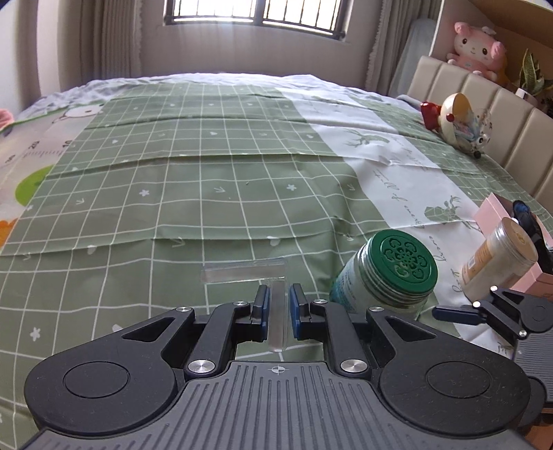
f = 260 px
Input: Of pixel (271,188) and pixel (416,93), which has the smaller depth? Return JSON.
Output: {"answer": "pixel (271,188)"}
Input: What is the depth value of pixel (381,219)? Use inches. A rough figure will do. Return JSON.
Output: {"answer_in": 14}
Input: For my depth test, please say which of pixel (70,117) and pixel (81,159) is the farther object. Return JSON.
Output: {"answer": "pixel (70,117)"}
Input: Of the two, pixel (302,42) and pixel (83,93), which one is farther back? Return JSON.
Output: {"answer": "pixel (302,42)"}
